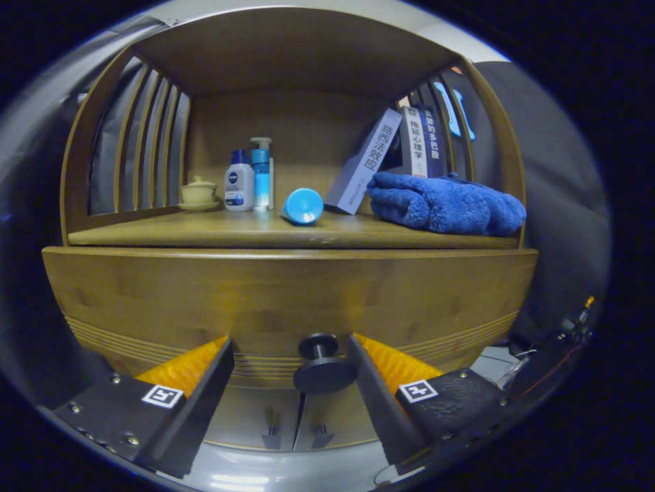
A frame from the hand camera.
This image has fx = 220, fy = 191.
closest to cam between point column 462, row 271 and point column 255, row 125?

Point column 462, row 271.

Which is more close to camera, point column 172, row 375 or point column 355, row 192?

Point column 172, row 375.

Tell me the distance between the camera and point column 119, row 282.

10.6 centimeters.

I'd like the distance from the camera to point column 419, row 175.

35.5 centimeters.

Please compute the straight-line distance between point column 255, row 125 and point column 172, row 375.

55.6 centimeters.

what depth is point column 179, row 127 at

37.2 centimeters.

Next, the distance between point column 119, row 282 and point column 419, row 175.

43.5 centimeters.

